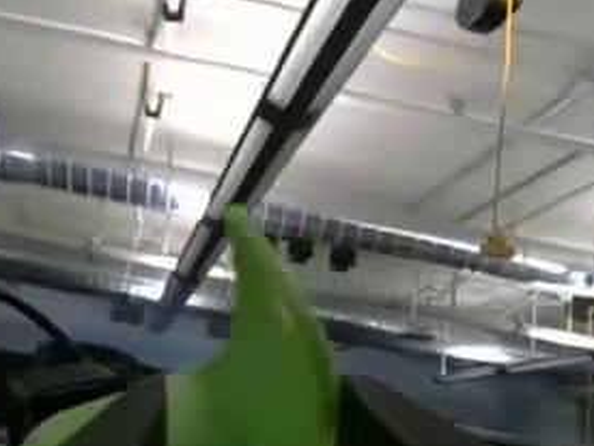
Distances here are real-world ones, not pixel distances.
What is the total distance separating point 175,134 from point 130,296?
62.66 inches

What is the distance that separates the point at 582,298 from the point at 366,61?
254.2 cm

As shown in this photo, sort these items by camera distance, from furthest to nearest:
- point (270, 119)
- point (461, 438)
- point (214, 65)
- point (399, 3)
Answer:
point (214, 65)
point (270, 119)
point (399, 3)
point (461, 438)

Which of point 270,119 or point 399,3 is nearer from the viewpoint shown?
point 399,3

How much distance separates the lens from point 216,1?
9.795 feet

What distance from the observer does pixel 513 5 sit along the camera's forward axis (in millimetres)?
2574

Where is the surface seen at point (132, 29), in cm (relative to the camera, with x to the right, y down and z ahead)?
(-75.2, -87.6, 317.3)

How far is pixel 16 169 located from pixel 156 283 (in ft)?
4.799

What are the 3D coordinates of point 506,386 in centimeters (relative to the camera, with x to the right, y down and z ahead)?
(150.4, 120.5, 533.7)

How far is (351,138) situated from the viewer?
3.896m

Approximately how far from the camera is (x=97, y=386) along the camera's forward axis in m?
0.291

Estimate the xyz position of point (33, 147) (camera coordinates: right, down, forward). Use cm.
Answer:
(-150.0, -43.5, 385.1)

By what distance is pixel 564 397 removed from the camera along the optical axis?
538.1 centimetres

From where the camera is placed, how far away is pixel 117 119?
12.589 ft

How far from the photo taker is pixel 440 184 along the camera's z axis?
14.057ft

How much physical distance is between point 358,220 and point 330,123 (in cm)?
91.8

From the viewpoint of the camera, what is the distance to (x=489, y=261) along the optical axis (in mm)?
4554

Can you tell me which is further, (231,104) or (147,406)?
(231,104)

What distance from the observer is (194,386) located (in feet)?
0.404

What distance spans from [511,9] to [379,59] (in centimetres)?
80.6

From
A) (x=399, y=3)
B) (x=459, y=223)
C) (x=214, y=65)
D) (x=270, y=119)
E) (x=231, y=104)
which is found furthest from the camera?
(x=459, y=223)

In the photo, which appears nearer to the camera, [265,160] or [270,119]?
[270,119]

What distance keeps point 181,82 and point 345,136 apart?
0.927 metres
